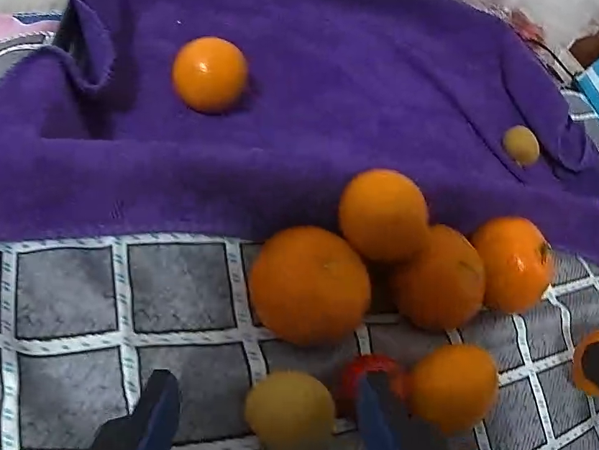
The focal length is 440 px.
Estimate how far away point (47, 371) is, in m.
0.124
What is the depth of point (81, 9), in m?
0.168
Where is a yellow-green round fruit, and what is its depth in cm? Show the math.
Position in the image: (288, 410)
Edge pixels: (258, 438), (327, 390)
Apparent size = sqrt((327 - 258)^2 + (438 - 390)^2) = 84 px
True size: about 2.5 cm
Distance = focal length * true size / apparent size = 440 * 2.5 / 84 = 13.1 cm
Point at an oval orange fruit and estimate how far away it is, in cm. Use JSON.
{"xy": [516, 254], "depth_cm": 16.3}
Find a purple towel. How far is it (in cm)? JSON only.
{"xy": [368, 69], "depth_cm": 24.7}
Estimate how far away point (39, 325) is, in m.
0.131
